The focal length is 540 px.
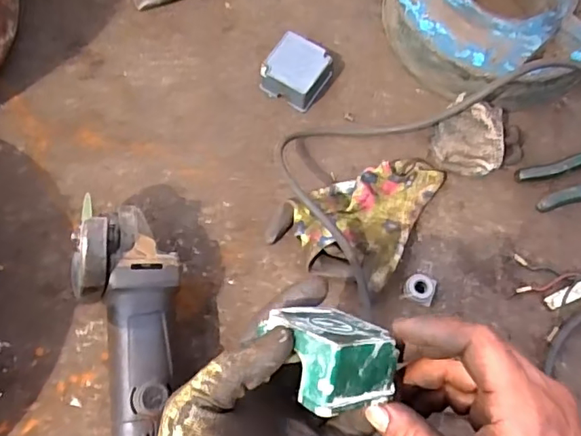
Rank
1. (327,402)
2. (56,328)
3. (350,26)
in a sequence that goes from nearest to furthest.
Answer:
(327,402) → (56,328) → (350,26)

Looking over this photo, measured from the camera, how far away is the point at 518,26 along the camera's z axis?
1.857ft

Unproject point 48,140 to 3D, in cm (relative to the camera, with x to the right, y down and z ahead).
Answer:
(-26.5, -8.5, 58.5)

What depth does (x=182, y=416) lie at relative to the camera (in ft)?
0.876

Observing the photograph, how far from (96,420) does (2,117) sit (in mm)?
347

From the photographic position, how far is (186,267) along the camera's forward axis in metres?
0.544

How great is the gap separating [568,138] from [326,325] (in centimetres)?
42.4

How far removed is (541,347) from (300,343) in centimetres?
33.6

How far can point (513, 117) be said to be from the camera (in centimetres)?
60.0

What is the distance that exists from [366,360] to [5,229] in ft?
1.417

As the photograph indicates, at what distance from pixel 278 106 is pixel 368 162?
11.9cm

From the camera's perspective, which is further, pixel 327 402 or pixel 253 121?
pixel 253 121

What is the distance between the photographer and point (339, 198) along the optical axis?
554mm

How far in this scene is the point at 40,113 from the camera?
59.7cm

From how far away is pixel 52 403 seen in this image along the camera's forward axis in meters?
0.495

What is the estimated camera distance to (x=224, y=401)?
27.4cm

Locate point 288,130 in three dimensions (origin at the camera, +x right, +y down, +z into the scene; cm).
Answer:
(-0.3, -9.5, 59.3)

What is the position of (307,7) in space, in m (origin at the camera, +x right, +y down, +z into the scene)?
(0.020, -0.251, 0.647)

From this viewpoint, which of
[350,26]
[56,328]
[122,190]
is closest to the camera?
[56,328]

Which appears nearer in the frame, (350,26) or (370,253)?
(370,253)

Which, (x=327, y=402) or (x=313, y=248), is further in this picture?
(x=313, y=248)

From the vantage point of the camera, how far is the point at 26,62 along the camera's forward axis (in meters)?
0.618

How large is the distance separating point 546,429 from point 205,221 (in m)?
0.380
